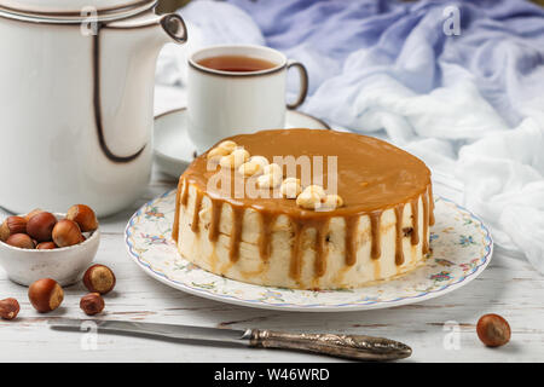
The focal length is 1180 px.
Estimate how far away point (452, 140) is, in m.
1.025
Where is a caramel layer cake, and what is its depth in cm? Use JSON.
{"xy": [304, 209], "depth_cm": 74.7}
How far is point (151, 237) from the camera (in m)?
0.814
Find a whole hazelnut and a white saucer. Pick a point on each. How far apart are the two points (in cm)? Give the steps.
Whole hazelnut: at (45, 295), depth ≈ 74.0 cm
White saucer: at (183, 146), depth ≈ 98.9 cm
Gap in the image plane ≈ 12.4 cm
Depth gap = 98.9 − 74.0 = 24.9 cm
Total distance = √(gap in the image plane² + depth gap²) = √(12.4² + 24.9²) = 27.8 cm
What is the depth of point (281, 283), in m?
0.758
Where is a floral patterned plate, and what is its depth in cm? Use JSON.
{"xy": [418, 286], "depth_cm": 76.3}
